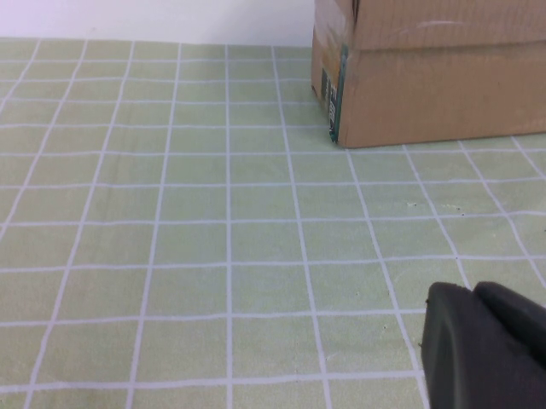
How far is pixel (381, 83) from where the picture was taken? 0.384 meters
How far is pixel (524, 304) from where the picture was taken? 0.097 meters
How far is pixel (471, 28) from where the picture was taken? 0.365 meters
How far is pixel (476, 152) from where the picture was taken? 0.424 meters
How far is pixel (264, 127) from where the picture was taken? 0.445 meters
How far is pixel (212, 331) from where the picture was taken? 0.286 meters
